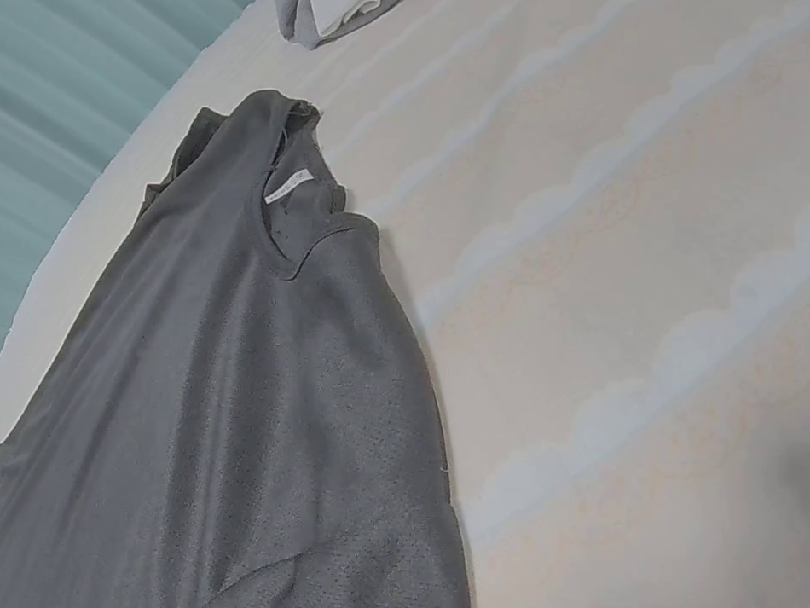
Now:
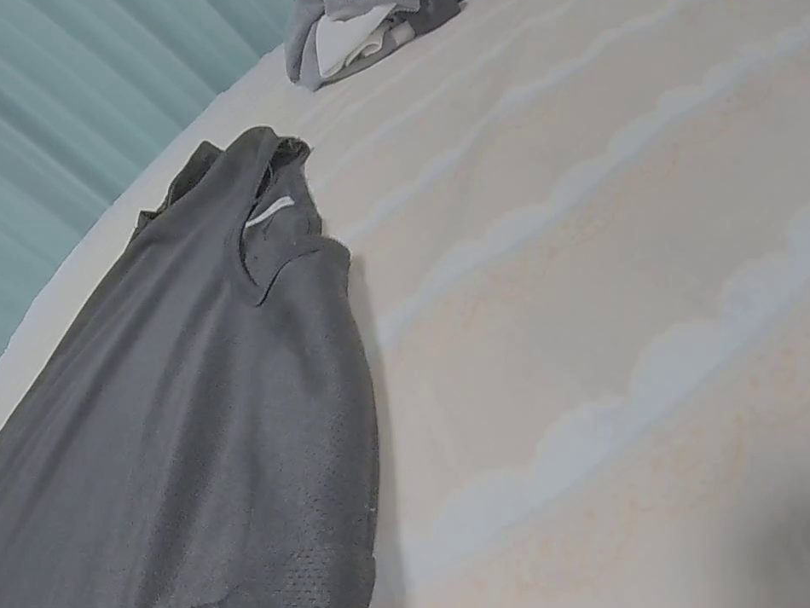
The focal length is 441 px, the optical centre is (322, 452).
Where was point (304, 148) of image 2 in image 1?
[314, 113]
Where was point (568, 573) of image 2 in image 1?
[602, 530]
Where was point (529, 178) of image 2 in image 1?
[552, 158]
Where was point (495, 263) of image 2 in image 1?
[526, 245]
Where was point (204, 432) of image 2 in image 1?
[256, 411]
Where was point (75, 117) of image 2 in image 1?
[56, 87]
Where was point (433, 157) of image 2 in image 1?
[453, 129]
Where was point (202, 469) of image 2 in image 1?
[259, 446]
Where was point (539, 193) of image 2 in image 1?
[563, 175]
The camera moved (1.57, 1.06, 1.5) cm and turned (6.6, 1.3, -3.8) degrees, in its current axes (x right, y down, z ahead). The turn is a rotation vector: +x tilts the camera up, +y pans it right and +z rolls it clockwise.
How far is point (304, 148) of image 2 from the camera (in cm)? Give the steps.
In image 1: (314, 113)
Lens distortion: too large to triangulate
Depth by eye ≈ 28.2 cm
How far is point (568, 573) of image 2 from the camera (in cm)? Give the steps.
In image 1: (602, 530)
Lens distortion: too large to triangulate
Depth by eye ≈ 8.3 cm
